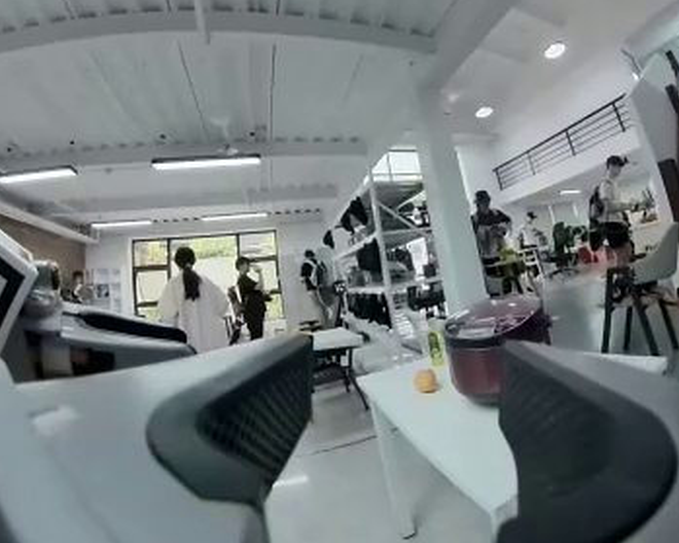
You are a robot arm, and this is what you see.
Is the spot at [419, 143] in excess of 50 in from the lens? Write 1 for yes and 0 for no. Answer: 1
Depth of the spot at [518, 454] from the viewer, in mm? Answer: I'd estimate 82 mm.
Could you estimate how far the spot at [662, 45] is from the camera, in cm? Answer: The camera is 207.8 cm from the spot at [662, 45].
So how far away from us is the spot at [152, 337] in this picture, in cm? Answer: The camera is 26.3 cm from the spot at [152, 337].
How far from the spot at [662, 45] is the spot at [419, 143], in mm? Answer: That's roughly 5582 mm.
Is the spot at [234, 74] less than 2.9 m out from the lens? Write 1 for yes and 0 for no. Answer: 1
